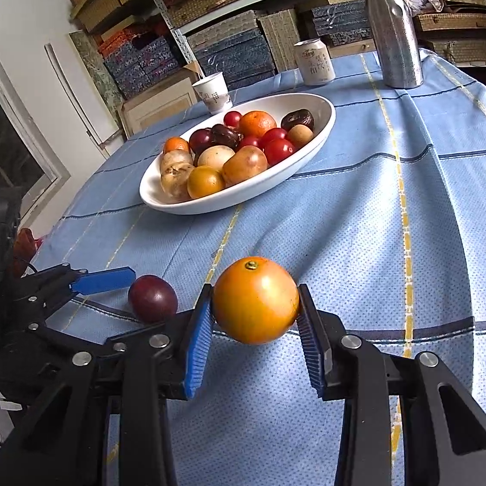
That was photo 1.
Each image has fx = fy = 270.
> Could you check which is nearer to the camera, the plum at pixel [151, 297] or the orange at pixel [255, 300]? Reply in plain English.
The orange is nearer.
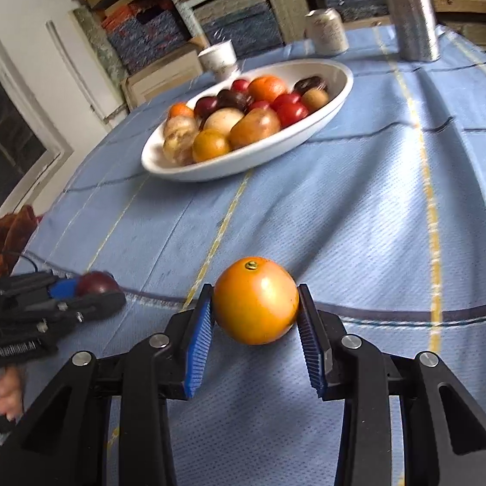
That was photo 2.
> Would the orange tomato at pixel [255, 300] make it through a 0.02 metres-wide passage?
No
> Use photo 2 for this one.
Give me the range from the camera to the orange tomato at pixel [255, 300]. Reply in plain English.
0.098 metres, roughly.
